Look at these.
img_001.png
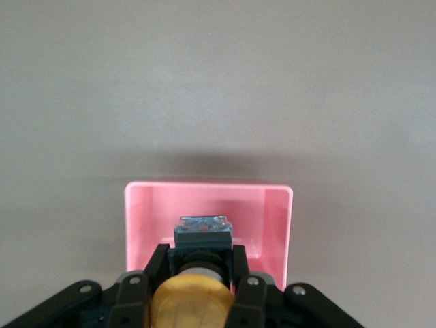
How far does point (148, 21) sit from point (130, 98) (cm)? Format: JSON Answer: {"answer_cm": 8.2}
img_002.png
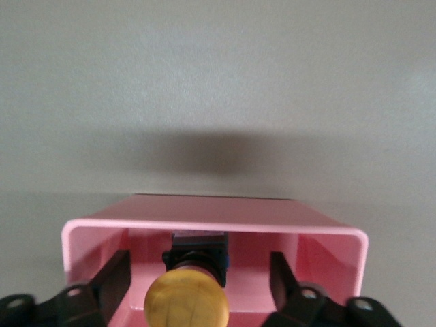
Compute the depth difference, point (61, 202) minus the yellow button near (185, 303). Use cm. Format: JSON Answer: {"answer_cm": 7.9}
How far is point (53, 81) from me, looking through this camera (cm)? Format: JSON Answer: {"answer_cm": 18.1}
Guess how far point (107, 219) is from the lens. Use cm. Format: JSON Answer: {"answer_cm": 12.6}
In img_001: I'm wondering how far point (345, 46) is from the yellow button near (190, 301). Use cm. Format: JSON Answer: {"answer_cm": 30.0}
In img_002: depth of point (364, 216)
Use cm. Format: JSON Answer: {"answer_cm": 20.5}
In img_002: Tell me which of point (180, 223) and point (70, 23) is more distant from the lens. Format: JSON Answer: {"answer": "point (70, 23)"}
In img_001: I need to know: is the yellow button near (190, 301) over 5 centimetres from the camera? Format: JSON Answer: {"answer": true}
